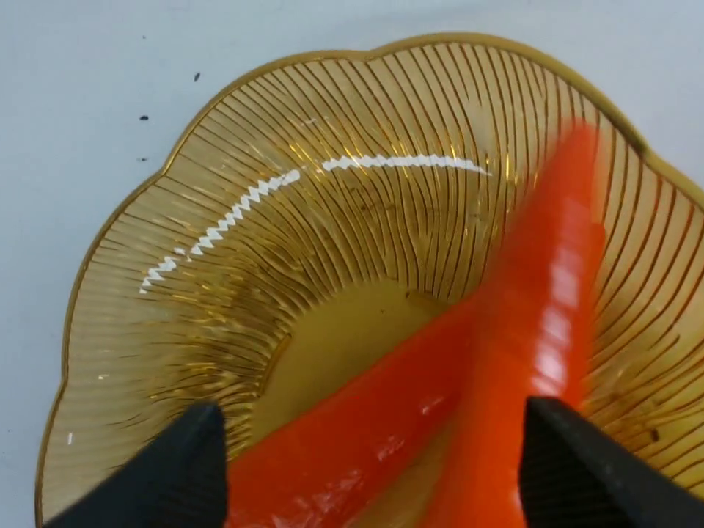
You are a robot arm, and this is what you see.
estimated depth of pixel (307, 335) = 9.4 inches.
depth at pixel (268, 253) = 9.7 inches.
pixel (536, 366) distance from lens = 6.4 inches.
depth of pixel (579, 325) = 6.5 inches.
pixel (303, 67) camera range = 8.7 inches.
